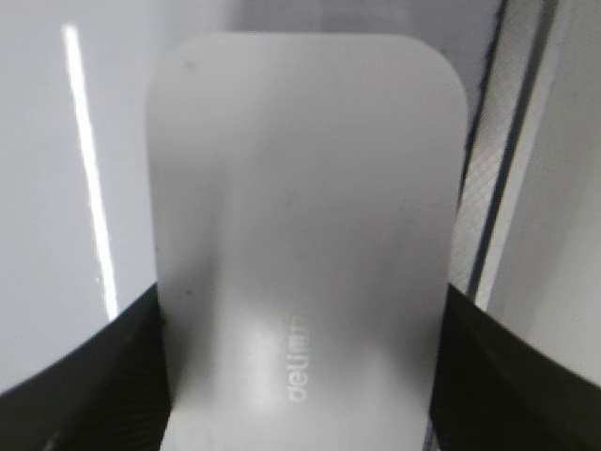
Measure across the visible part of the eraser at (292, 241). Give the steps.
Actual size ≈ 6.2 cm
Opposite edges: (155, 241), (450, 241)
Size in pixels = 450 - 155 = 295 px
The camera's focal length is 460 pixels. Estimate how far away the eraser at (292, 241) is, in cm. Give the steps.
Distance = focal length × actual size / size in pixels = 460 × 6.2 / 295 = 9.7 cm
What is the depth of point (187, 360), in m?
0.106
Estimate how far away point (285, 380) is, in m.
0.106
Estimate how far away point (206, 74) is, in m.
0.091
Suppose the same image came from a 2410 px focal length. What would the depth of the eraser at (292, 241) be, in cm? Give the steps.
Distance = focal length × actual size / size in pixels = 2410 × 6.2 / 295 = 50.7 cm
